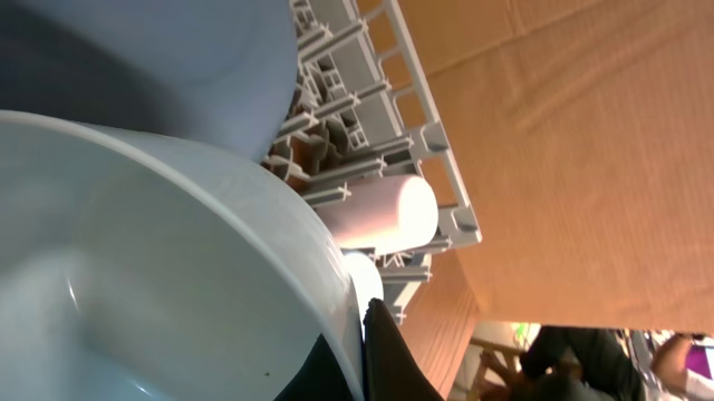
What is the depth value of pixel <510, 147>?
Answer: 44.1 cm.
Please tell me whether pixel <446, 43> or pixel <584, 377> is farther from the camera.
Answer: Pixel <584, 377>.
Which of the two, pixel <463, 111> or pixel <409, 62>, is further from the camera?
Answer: Pixel <463, 111>.
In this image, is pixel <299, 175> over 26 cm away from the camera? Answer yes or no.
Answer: Yes.
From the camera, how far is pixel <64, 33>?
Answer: 12.6 cm.
